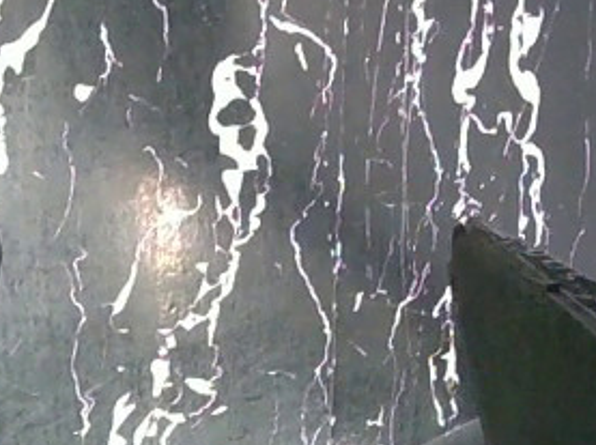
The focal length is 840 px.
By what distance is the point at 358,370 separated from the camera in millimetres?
385

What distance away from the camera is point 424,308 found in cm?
40.4

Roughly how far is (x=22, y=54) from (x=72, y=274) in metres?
0.075

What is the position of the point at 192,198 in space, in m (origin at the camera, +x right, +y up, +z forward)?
(-0.038, 0.009, 0.300)

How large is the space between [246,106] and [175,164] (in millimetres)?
35

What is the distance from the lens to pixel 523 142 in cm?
42.2

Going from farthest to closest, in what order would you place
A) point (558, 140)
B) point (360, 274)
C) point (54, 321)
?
point (558, 140)
point (360, 274)
point (54, 321)

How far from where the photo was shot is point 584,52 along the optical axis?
435 millimetres

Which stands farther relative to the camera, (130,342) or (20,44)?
(130,342)

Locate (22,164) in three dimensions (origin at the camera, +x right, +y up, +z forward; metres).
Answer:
(-0.086, 0.018, 0.255)

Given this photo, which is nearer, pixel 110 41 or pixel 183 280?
pixel 110 41

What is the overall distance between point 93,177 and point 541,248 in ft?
0.880

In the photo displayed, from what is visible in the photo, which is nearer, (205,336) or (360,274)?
(205,336)

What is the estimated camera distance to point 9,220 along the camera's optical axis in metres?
0.257

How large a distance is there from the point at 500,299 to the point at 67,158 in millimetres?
174

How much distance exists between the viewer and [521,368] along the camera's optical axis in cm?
11.8

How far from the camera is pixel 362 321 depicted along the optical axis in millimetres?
378

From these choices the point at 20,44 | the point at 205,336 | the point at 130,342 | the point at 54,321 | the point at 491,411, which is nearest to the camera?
the point at 491,411

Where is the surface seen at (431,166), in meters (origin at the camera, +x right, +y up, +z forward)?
(0.059, 0.026, 0.380)

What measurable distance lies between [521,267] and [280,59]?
0.204 meters

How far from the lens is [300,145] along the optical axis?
32.7 centimetres

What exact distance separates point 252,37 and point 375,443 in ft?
0.677

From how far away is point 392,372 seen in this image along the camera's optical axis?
40.1cm
